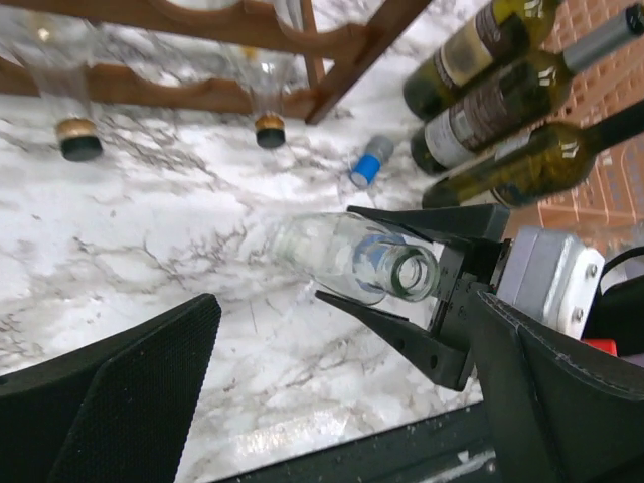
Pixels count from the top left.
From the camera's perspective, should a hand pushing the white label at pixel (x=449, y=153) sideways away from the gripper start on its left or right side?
left

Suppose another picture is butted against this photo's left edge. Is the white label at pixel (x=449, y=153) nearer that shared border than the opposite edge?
no

